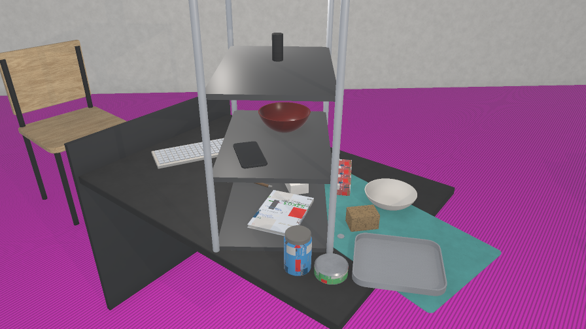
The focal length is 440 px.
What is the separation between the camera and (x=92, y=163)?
61.77 inches

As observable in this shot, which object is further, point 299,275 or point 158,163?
point 158,163

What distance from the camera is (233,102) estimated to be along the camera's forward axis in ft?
4.793

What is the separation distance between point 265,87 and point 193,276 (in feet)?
4.176

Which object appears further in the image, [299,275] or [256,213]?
[256,213]

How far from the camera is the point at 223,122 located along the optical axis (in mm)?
1975

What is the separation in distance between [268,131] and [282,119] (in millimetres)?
85

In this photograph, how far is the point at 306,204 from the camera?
1.352m

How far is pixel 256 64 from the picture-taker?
119.8cm

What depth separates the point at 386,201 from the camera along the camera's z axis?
1.409 m

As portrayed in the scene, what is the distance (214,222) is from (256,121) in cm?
39.8

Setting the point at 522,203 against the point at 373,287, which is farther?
the point at 522,203

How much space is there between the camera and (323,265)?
1.098 m

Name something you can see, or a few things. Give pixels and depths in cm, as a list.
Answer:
- tray (399,264): 114.7 cm
- jar (297,250): 106.7 cm
- cylinder (277,46): 120.2 cm
- keyboard (184,154): 166.0 cm

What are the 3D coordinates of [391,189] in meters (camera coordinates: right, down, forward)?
(0.323, 0.083, 1.450)

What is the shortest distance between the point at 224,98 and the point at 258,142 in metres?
0.291

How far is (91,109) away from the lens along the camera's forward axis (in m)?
2.577

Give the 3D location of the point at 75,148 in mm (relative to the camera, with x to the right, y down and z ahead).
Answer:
(-739, -54, 1500)
